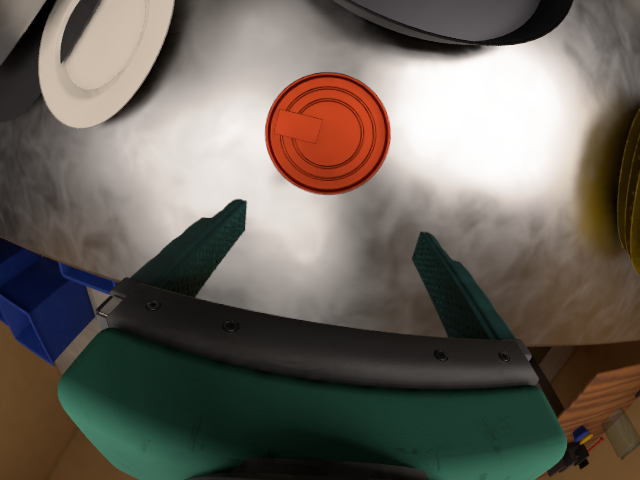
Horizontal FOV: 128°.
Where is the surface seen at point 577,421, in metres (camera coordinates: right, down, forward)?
(1.153, 0.813, 0.716)

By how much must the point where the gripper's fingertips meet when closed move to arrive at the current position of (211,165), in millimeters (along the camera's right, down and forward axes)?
(-120, -69, 65)

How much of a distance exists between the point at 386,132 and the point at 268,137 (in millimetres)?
64

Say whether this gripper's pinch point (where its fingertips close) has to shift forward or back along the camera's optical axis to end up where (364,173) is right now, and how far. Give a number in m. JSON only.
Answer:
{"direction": "back", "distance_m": 0.053}

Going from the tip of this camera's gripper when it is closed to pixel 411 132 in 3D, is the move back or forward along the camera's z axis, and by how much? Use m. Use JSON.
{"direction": "forward", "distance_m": 0.041}

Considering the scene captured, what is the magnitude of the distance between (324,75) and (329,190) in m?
0.06

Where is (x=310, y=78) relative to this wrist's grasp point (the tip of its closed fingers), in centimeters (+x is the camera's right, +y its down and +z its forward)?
(-1.4, -7.8, -7.4)

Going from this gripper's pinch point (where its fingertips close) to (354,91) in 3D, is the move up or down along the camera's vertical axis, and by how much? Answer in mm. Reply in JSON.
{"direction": "up", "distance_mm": 72}

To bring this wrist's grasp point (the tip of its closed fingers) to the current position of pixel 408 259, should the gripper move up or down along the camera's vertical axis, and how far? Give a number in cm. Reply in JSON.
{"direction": "down", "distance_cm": 2.8}

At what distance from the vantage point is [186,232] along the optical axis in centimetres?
13.8

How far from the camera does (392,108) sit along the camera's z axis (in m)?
0.24

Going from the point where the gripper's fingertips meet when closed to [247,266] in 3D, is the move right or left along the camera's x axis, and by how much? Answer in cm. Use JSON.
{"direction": "left", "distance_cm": 9.2}

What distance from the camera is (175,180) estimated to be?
281 mm

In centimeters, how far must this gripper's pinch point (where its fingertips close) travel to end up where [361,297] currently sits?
14.4

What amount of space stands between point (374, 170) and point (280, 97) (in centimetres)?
6.4

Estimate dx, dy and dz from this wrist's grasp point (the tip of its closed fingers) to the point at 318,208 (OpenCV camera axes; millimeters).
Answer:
(-11, -25, 78)

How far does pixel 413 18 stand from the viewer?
19.9 centimetres

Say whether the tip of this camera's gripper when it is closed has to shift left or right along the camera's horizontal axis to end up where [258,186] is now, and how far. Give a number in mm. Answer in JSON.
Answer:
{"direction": "left", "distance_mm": 71}

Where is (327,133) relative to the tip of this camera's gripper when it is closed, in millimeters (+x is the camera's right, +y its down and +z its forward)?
(-5, -50, -61)

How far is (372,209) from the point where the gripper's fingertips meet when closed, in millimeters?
90
